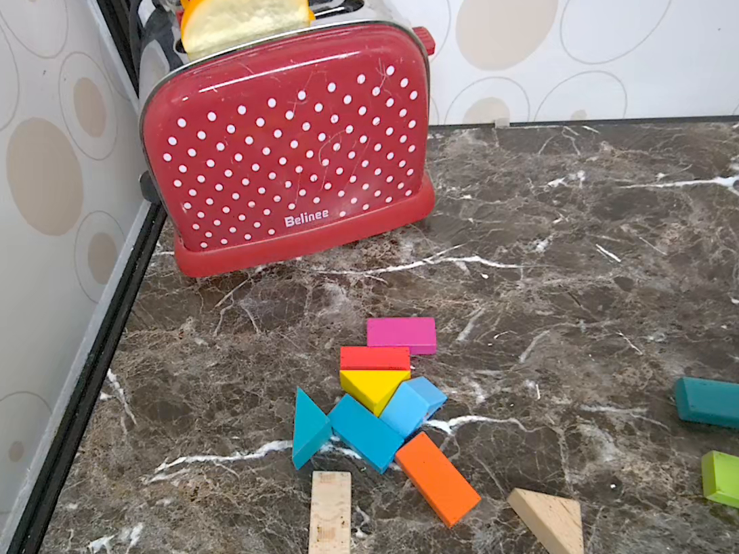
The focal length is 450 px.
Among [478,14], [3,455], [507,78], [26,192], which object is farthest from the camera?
[507,78]

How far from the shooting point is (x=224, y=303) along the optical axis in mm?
451

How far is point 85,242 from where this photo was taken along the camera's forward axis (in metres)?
0.48

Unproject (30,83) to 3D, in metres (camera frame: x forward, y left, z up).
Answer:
(0.410, 0.326, 0.174)

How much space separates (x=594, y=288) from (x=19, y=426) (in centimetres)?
55.3

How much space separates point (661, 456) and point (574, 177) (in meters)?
0.29

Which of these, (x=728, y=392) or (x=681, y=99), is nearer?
(x=728, y=392)

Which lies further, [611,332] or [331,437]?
[611,332]

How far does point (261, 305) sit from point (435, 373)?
0.590ft

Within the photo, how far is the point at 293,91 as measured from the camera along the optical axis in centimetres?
36.2

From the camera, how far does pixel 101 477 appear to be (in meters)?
0.34

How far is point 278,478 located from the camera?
0.34 m

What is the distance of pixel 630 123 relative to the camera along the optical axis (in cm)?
60.3

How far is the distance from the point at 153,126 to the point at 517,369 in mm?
353

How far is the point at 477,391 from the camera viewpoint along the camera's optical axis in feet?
1.28

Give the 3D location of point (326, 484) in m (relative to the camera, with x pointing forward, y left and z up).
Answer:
(0.328, 0.034, -0.147)

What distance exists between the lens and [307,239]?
461 mm

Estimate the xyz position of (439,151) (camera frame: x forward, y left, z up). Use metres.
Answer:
(0.584, -0.079, 0.139)

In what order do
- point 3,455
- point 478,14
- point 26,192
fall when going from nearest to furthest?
point 3,455
point 26,192
point 478,14

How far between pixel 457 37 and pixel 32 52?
456 mm

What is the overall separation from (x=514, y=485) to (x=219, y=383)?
256mm

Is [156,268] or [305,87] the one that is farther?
[156,268]

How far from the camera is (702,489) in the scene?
0.35m
